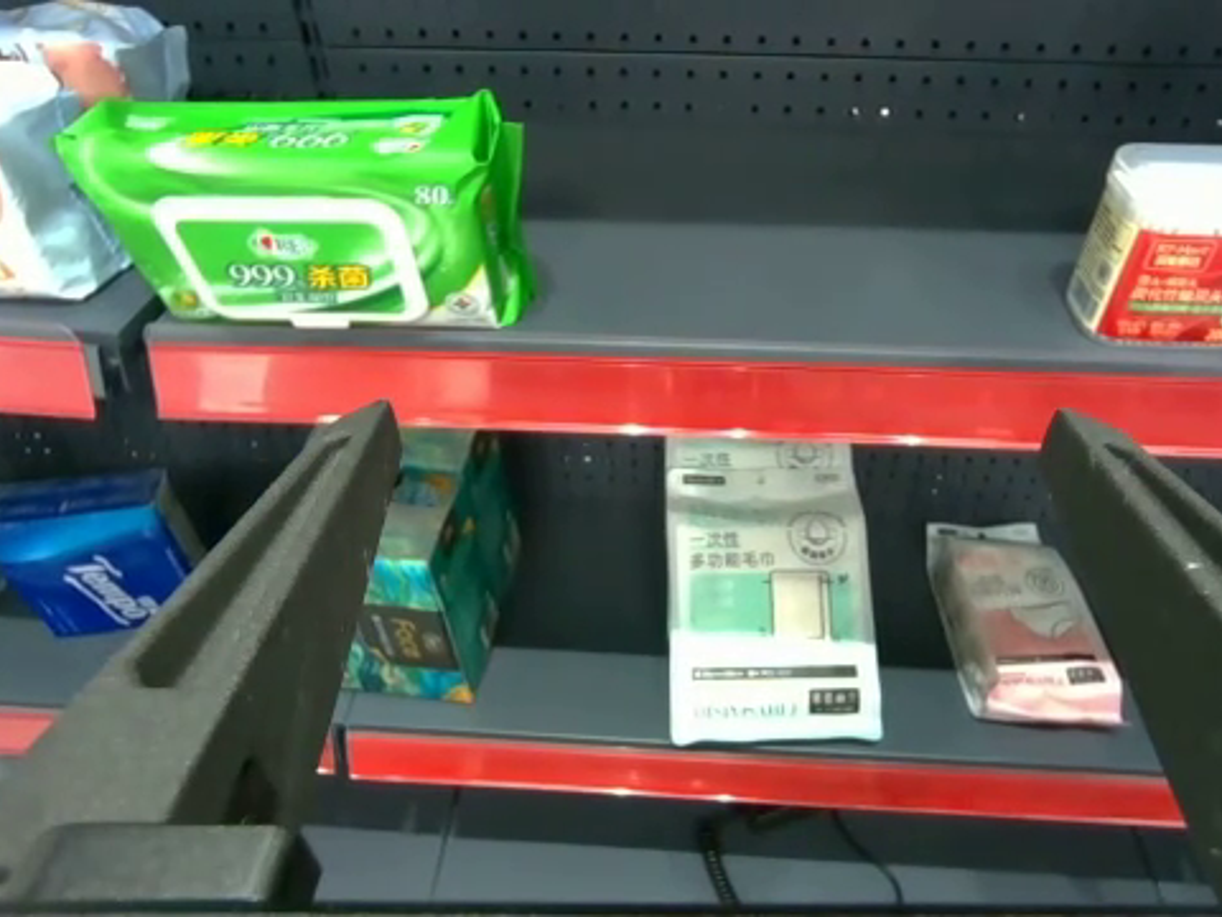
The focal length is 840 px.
Query: The green wipes pack at (x=316, y=215) — how long is it?
A. 36.1 centimetres B. 9.5 centimetres C. 4.9 centimetres D. 18.6 centimetres
Result: D
Query: How wide does the hand have to open to take the green wipes pack at (x=316, y=215)?
A. 5.3 centimetres B. 10.4 centimetres C. 2.7 centimetres
Result: B
Query: Tell me how far into the scene the green wipes pack at (x=316, y=215) sits, measured from the camera.
A. 68.7 centimetres B. 37.0 centimetres C. 19.9 centimetres D. 10.7 centimetres
Result: B
